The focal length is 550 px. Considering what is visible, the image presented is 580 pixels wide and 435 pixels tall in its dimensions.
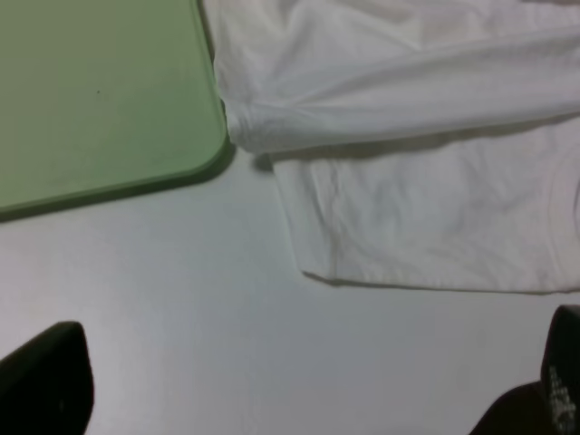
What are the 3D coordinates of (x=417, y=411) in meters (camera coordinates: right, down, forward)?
(0.066, 0.102, 0.297)

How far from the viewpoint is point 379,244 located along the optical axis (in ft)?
1.12

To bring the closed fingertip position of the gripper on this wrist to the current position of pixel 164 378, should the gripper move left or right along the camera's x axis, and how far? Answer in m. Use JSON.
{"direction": "left", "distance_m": 0.071}

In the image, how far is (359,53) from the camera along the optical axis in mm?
378

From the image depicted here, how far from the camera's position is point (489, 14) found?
39.6 cm

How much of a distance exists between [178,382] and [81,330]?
180 millimetres

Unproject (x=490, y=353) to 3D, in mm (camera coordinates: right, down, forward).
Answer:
(111, 75, 314)

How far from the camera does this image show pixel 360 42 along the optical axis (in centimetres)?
38.3

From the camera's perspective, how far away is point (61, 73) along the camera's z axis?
35.4 cm

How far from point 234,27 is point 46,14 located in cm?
12.5

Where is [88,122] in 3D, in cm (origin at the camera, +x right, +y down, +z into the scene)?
(-12.8, -6.1, 34.3)

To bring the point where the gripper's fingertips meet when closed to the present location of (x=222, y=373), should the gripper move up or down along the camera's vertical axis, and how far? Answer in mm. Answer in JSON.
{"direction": "down", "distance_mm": 51}

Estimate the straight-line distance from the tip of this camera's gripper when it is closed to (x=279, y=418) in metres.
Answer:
0.18

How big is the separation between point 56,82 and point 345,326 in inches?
9.30

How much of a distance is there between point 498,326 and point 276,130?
176 millimetres

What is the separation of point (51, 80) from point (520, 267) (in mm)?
316

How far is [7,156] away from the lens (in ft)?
1.09

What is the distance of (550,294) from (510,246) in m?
0.04

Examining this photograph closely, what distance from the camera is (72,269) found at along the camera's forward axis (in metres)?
0.32

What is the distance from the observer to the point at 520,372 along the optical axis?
1.015 feet

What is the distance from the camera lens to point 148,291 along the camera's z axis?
0.31 m

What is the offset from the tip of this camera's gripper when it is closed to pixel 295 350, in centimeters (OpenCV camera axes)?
(-0.3, 4.1, 17.7)
